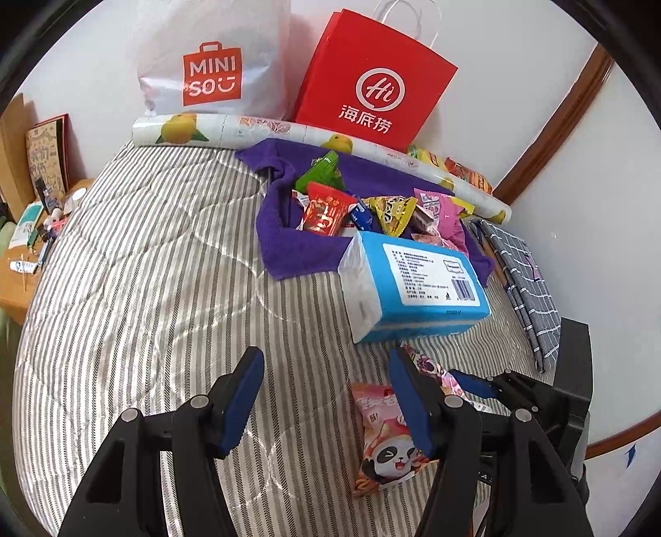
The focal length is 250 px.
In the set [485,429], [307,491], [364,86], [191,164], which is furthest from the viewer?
[364,86]

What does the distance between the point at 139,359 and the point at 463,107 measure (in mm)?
738

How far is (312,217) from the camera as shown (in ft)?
0.815

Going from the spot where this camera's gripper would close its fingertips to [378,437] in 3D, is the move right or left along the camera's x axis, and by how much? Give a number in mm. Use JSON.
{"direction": "right", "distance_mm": 36}

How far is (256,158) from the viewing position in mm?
306

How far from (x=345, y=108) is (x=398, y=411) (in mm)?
431

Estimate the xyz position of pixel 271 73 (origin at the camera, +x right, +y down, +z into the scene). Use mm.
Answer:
(-78, -307, 263)

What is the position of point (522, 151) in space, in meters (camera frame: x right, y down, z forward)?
(0.616, -0.423, 0.529)

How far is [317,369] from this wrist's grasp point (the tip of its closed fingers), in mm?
75

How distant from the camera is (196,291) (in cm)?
19.8

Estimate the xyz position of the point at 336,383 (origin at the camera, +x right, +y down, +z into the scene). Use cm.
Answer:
(0.8, 7.8, 19.6)

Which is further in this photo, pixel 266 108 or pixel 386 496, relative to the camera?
pixel 266 108

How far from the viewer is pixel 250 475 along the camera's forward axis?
5.29 inches

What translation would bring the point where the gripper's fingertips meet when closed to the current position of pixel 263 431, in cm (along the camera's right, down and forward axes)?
(-4.4, 6.8, 2.6)

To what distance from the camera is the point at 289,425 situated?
0.543 feet

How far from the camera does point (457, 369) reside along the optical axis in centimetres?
24.9

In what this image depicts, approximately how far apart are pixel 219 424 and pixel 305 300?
169 millimetres

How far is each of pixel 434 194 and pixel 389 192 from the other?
84 mm

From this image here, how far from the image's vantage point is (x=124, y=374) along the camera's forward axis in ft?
0.447

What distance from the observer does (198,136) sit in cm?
28.3

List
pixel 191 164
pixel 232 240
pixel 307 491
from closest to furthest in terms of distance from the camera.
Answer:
1. pixel 307 491
2. pixel 232 240
3. pixel 191 164

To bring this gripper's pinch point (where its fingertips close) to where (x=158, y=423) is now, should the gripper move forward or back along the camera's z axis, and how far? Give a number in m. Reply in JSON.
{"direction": "back", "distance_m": 0.067}

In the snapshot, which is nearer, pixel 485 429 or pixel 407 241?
pixel 485 429

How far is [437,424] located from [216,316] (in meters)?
0.179

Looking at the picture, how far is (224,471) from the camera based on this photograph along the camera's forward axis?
129 mm

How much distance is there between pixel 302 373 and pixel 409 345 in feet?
0.383

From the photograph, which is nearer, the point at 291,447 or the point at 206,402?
the point at 206,402
